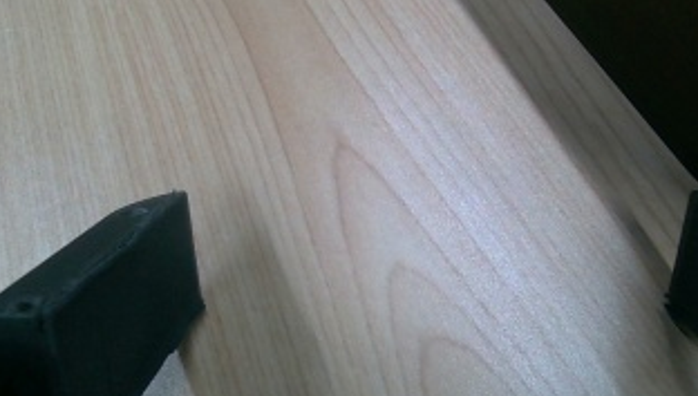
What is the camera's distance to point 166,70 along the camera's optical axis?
150mm

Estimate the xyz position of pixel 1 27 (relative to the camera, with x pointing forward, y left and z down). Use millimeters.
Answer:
(162, 110, -54)

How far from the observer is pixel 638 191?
0.12m

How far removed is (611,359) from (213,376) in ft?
0.29

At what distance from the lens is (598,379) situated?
104 mm

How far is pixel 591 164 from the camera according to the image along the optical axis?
12.5 cm

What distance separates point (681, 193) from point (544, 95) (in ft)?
0.15

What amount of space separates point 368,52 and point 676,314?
107 mm

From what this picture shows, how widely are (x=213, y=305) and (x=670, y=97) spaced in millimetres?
128

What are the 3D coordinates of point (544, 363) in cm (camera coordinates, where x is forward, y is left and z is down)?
(10.7, -4.4, 3.7)

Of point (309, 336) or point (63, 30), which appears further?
point (63, 30)

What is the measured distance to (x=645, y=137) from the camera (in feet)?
0.42

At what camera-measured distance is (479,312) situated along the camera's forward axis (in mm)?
113

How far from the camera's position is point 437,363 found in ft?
0.36

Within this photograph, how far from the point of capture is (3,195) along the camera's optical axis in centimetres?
13.6

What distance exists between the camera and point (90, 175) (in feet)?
0.45

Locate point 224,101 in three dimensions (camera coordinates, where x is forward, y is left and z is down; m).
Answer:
(0.144, 0.035, -0.028)

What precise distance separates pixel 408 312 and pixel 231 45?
97mm
